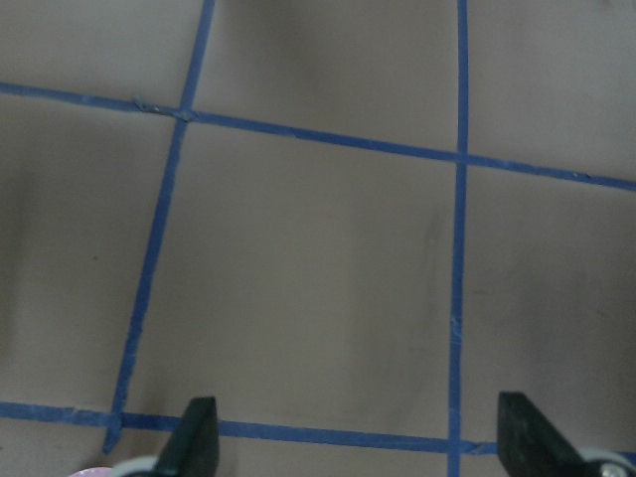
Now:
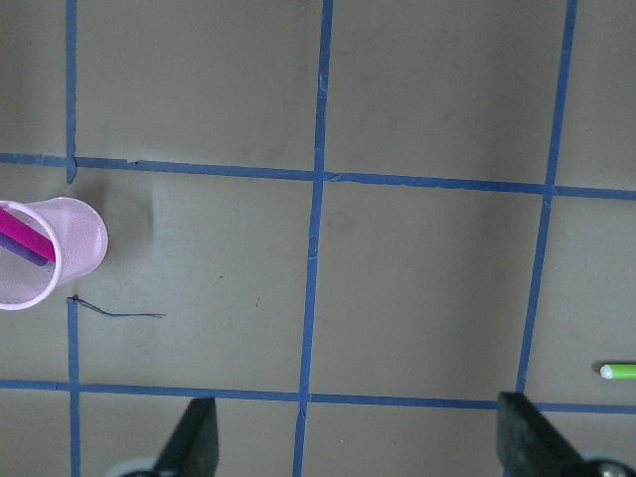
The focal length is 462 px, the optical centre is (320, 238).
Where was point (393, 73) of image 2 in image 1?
[534, 318]
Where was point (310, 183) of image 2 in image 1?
[445, 457]
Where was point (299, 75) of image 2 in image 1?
[429, 314]
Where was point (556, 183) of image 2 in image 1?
out of view
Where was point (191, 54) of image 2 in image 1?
[300, 283]
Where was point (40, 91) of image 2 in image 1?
[95, 318]
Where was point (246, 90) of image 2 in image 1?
[366, 330]
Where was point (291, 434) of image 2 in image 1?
out of view
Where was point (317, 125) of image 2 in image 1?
[451, 378]
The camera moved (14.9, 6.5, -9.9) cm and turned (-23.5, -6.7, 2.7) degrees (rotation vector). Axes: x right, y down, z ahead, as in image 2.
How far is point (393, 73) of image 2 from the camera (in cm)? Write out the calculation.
Match in image 1: (534, 318)
Lens distortion: small
Corrected for the turn = (534, 318) rotated by (23.5, 6.7, -2.7) degrees = (608, 112)
Parallax in x = 608 - 393 = 215 px
Pixels from centre = 608 - 320 = 288 px
Depth = (focal length * move right - pixels from centre * move ahead) / parallax = (462 * 14.9 - 288 * (-9.9)) / 215 = (6883.8 - (-2851.2)) / 215 = 9735 / 215 = 45.3 cm
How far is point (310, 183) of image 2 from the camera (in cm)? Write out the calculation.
Match in image 1: (445, 457)
Lens distortion: small
Corrected for the turn = (445, 457) rotated by (23.5, 6.7, -2.7) degrees = (496, 250)
Parallax in x = 496 - 310 = 186 px
Pixels from centre = 496 - 320 = 176 px
Depth = (focal length * move right - pixels from centre * move ahead) / parallax = (462 * 14.9 - 176 * (-9.9)) / 186 = (6883.8 - (-1742.4)) / 186 = 8626.2 / 186 = 46.4 cm
